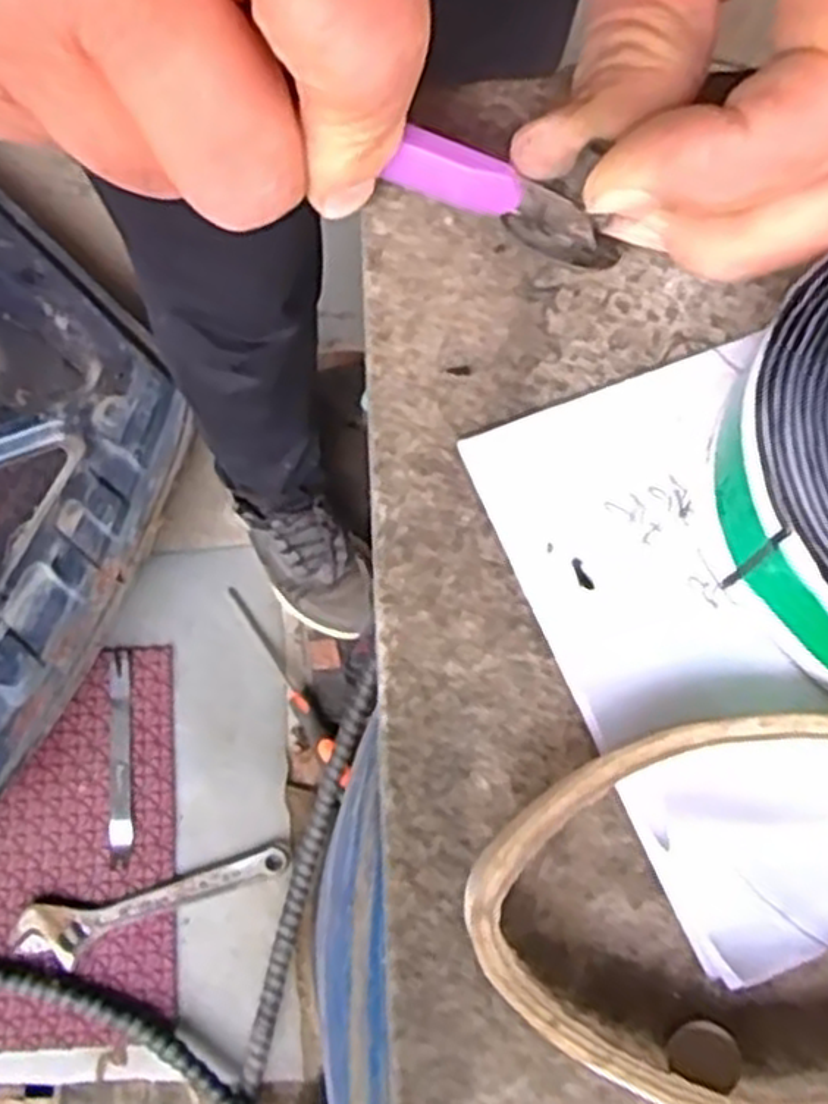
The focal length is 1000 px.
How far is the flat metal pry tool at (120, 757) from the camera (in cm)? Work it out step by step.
Edges: (121, 648), (121, 866)
True size across the view ≈ 24.1 cm
Size in the image = 866 − 648 = 218 px
Depth = focal length × true size ÷ size in the image = 1000 × 24.1 ÷ 218 = 110.6 cm
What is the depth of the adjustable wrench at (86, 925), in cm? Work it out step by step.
Edges: (11, 938), (287, 868)
True size across the view ≈ 29.5 cm
Size in the image = √((287 − 11)² + (938 − 868)²) = 285 px
Depth = focal length × true size ÷ size in the image = 1000 × 29.5 ÷ 285 = 103.5 cm
